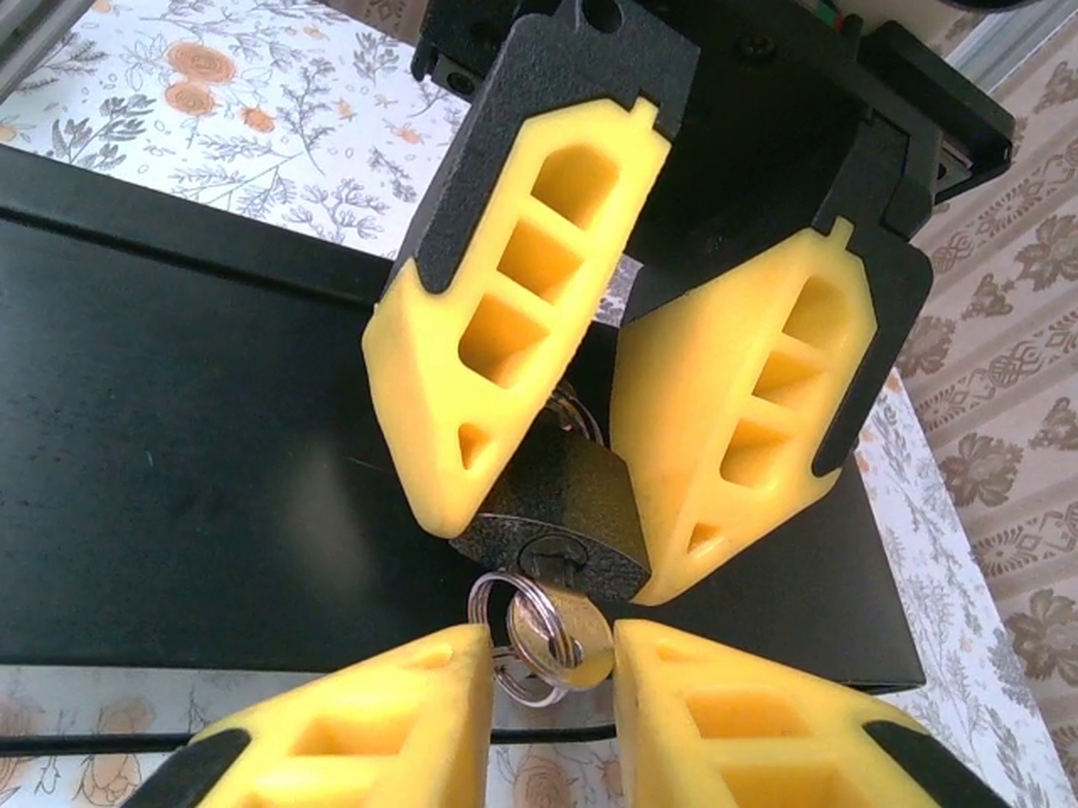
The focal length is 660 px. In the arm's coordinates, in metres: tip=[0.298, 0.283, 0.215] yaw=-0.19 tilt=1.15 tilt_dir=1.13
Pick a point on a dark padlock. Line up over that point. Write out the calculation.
Dark padlock: pixel (566, 507)
Spot straight below the gripper: (552, 653)
Gap right in the picture ≈ -0.002 m
Gap up in the picture ≈ 0.019 m
Picture right, in the arm's axes = (cos(yaw), sin(yaw)) = (cos(-0.19), sin(-0.19)) = (0.982, -0.189)
Picture up, in the arm's axes = (-sin(yaw), cos(yaw)) = (0.189, 0.982)
Move = gap right × picture right + gap up × picture up = -0.002 × (0.982, -0.189) + 0.019 × (0.189, 0.982) = (0.002, 0.019) m
Goal = tip + move = (0.298, 0.283) + (0.002, 0.019) = (0.300, 0.302) m
Length of the move = √(0.002² + 0.019²) = 0.019 m
Lined up before moving (within 0.02 m)? 0.019 < 0.02, so yes
